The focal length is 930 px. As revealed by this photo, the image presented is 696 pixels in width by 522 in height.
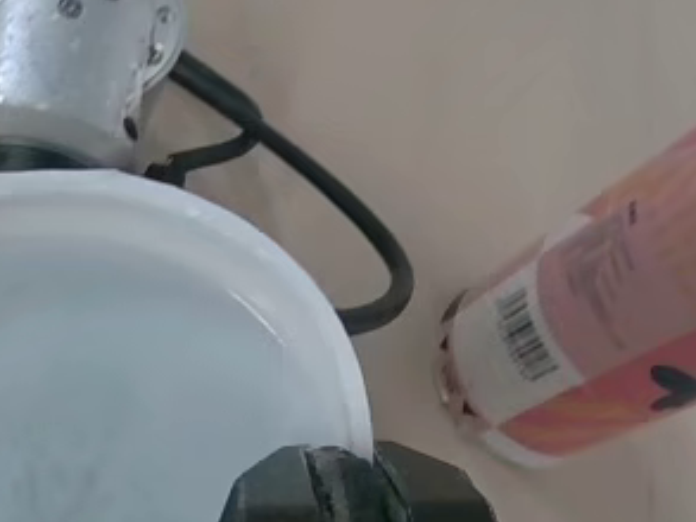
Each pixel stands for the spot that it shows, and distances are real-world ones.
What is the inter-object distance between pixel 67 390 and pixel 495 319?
18.6cm

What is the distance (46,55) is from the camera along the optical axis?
20.6 centimetres

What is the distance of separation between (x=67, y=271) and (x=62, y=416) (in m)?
0.018

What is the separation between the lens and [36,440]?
0.108m

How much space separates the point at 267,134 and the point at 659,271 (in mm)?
124

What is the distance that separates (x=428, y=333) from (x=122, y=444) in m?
0.213

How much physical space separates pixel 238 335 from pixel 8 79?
119 mm

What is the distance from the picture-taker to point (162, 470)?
109 millimetres

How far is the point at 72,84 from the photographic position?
0.207 metres

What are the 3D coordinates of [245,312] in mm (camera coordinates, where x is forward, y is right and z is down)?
(110, -12, 6)

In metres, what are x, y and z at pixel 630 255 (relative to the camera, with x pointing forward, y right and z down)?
(0.235, 0.068, -0.001)

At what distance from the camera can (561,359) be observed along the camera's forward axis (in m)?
0.260

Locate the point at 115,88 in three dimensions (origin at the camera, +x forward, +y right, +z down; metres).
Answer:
(0.214, -0.053, -0.039)

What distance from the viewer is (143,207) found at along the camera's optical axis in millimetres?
106

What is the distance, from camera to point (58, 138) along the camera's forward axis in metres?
0.202

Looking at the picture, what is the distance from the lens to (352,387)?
0.342ft

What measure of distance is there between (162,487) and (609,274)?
6.33 inches

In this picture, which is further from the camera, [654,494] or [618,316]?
[654,494]

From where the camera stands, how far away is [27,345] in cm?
10.8
